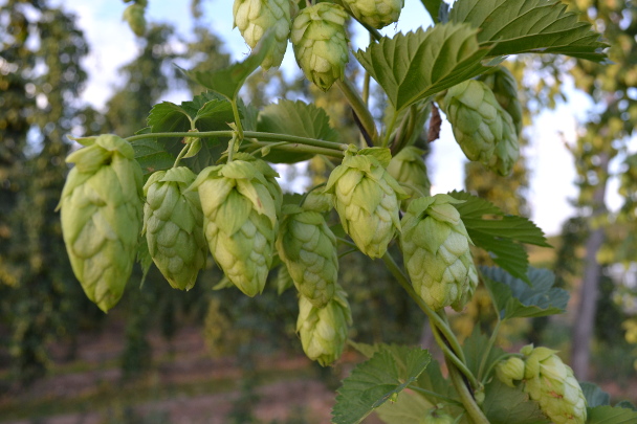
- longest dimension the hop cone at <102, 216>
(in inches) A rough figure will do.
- Around 2 inches, longest side.
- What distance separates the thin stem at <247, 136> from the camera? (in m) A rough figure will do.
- About 0.25 metres from the camera.
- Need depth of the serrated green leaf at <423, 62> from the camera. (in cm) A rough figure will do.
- I'd say 22 centimetres.
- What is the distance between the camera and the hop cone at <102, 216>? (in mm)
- Around 181 millimetres.
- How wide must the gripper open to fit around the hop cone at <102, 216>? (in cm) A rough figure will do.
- The hop cone at <102, 216>: about 2 centimetres.
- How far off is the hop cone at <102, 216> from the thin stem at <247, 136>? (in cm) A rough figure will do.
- That's roughly 8 centimetres.
